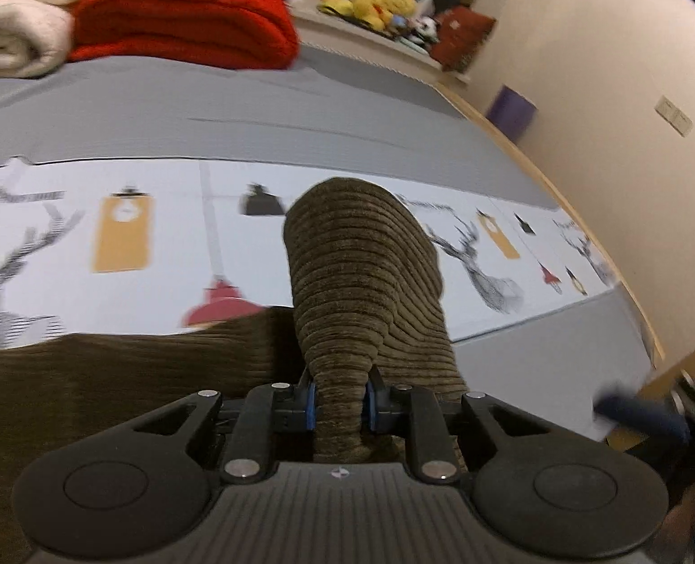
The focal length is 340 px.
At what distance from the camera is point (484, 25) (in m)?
1.12

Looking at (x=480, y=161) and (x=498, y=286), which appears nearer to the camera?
(x=498, y=286)

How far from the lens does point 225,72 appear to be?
60.0cm

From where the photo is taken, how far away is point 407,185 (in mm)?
561

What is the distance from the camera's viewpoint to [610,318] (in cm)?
64.4

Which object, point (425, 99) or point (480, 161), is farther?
point (425, 99)

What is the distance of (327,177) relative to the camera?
47.6 centimetres

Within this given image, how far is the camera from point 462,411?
9.3 centimetres

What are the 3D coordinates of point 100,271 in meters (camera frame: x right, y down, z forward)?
(-0.220, -0.011, 0.240)

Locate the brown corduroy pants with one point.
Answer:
[365,277]

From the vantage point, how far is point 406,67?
1.31 m

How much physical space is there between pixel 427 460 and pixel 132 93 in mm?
647

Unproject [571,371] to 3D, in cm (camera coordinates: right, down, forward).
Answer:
(35.3, 13.9, 42.9)

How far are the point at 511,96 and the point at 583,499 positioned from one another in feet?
5.54

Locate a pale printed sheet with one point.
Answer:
(127, 241)

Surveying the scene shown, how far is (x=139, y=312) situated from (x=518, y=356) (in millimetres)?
433

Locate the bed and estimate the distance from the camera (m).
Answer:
[262, 107], 0.546 m

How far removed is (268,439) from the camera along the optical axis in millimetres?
71

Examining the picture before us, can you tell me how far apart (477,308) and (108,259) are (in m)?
0.43

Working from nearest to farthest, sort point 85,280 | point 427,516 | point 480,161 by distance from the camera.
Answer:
point 427,516 < point 85,280 < point 480,161

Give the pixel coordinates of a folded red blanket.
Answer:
(186,26)
